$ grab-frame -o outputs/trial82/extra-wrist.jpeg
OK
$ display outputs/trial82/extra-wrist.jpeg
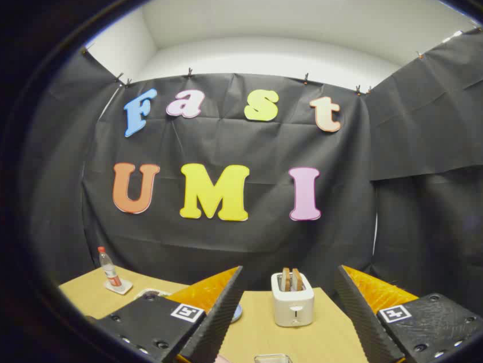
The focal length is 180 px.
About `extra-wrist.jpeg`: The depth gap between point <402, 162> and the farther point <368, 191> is 21.4cm.
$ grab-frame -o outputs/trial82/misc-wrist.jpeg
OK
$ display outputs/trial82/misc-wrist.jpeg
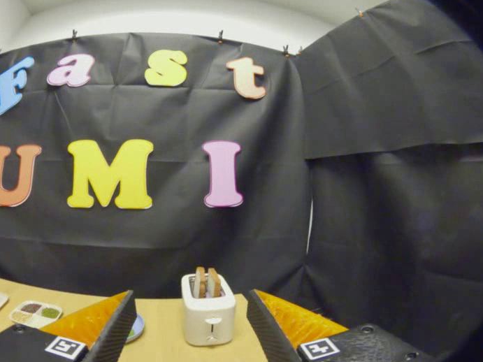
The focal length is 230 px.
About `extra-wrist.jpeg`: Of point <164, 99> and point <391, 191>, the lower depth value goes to point <391, 191>.
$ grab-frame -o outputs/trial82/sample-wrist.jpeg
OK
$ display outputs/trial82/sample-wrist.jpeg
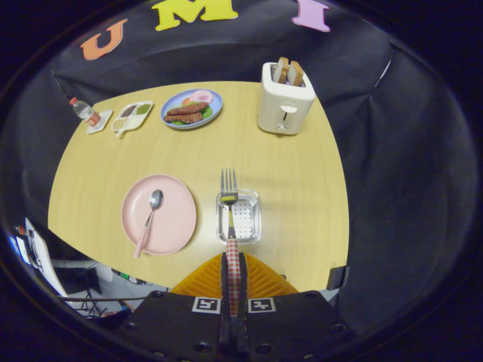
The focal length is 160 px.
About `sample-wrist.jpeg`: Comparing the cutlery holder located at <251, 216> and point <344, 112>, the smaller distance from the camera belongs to the cutlery holder located at <251, 216>.
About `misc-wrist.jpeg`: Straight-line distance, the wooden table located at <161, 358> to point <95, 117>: 99.3cm.
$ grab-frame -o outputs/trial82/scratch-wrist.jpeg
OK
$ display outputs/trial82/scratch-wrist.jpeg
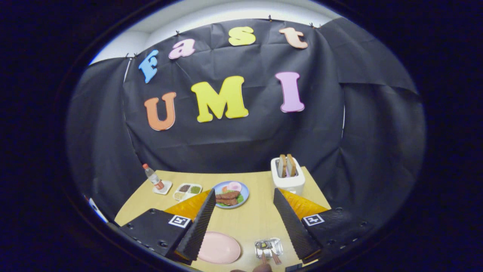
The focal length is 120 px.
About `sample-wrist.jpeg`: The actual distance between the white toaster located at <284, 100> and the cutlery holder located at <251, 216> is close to 30.4cm.
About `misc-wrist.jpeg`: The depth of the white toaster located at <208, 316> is 40.6cm.
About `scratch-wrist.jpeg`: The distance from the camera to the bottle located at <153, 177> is 50.3cm.
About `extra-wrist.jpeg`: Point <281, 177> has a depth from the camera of 91.5cm.
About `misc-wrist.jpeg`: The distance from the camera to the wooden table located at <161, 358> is 33.7cm.
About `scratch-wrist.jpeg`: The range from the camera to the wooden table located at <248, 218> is 39.5cm.
